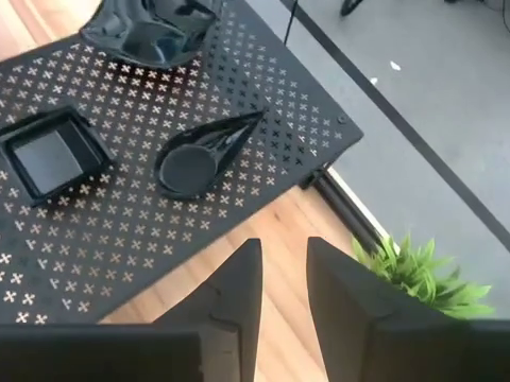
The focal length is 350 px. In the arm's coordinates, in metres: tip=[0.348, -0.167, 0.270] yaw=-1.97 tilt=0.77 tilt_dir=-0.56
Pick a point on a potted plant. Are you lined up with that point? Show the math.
Potted plant: at (417, 277)
Where the gripper would land if lowered straight down: (235, 299)
Offset right in the image: about 0.147 m
Offset up in the image: about 0.021 m
Image right, in the arm's axes = (cos(yaw), sin(yaw)) = (cos(-1.97), sin(-1.97)) = (-0.389, -0.921)
Image up, in the arm's axes = (-sin(yaw), cos(yaw)) = (0.921, -0.389)
Move = offset right * image right + offset up * image up = 0.147 * (-0.389, -0.921) + 0.021 * (0.921, -0.389) = (-0.038, -0.144) m
Target = tip + move = (0.348, -0.167) + (-0.038, -0.144) = (0.310, -0.311) m
Length of the move = sqrt((-0.038)^2 + (-0.144)^2) = 0.149 m
Lined up (within 0.02 m)? 0.149 >= 0.02, so no
